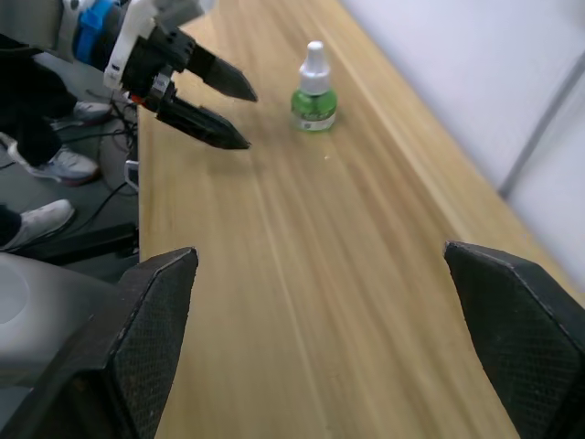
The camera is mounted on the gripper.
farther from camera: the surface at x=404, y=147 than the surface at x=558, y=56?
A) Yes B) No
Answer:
A
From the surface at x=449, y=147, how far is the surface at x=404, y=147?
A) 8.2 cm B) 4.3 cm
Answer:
B
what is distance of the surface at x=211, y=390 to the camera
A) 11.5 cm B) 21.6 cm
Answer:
B
